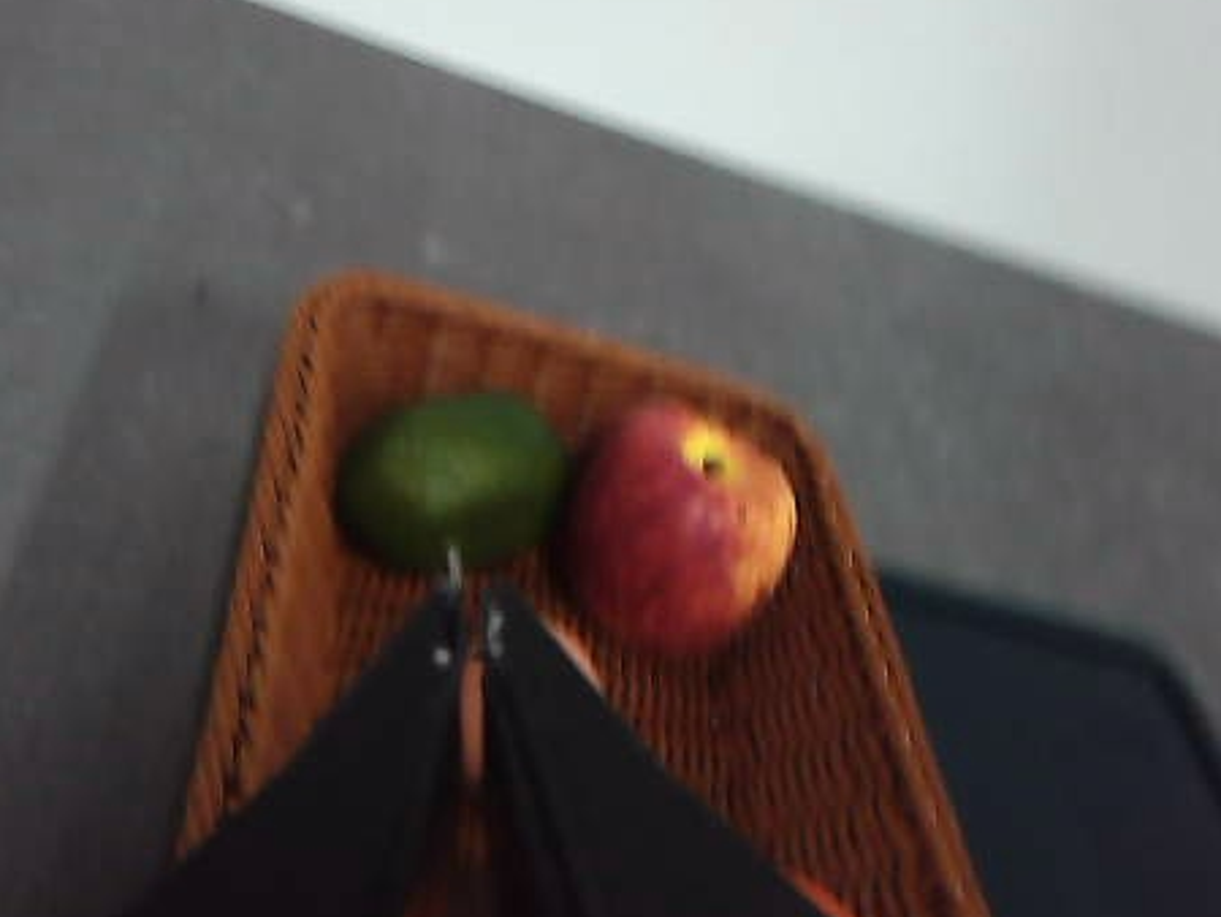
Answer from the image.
### Does the red-yellow apple @ 679,533 measure less than 4 inches from side to side? Yes or no?
yes

